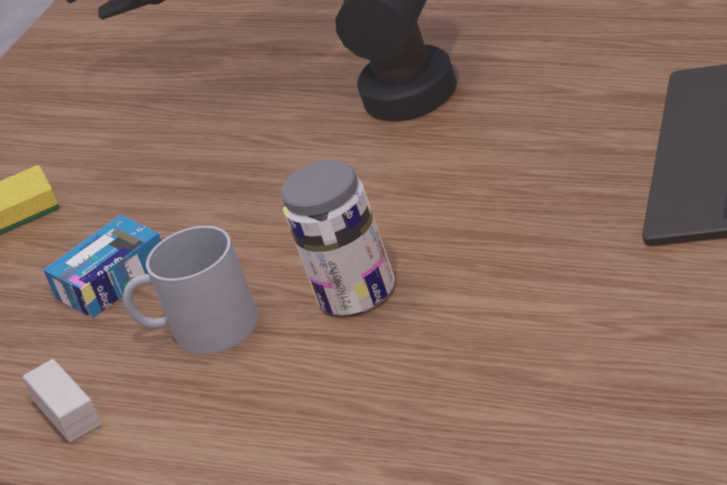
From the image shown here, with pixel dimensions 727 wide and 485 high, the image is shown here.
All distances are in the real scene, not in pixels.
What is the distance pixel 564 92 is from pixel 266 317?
441mm

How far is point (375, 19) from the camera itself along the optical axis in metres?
2.911

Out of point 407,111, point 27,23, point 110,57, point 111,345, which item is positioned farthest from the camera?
point 27,23

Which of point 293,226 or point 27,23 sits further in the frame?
point 27,23

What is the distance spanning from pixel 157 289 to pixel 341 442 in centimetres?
28.0

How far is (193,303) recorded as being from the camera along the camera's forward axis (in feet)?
8.817

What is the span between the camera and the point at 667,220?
2667mm

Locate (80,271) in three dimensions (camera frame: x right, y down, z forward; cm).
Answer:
(-30.0, 3.1, 284.1)

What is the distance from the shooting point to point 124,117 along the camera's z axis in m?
3.161

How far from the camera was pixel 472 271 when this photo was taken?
2710 mm

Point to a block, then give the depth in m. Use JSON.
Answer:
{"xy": [61, 400], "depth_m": 2.670}

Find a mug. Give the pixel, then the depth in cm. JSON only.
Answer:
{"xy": [198, 290], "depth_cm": 267.9}

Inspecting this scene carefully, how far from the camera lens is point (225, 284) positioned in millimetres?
2691

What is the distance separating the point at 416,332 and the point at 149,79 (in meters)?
0.702

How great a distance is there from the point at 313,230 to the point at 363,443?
9.24 inches

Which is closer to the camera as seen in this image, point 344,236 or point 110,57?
point 344,236

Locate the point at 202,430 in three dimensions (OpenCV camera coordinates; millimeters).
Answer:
(-158, 184, 2622)

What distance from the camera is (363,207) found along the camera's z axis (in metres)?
2.656

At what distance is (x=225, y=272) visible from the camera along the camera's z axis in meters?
2.687
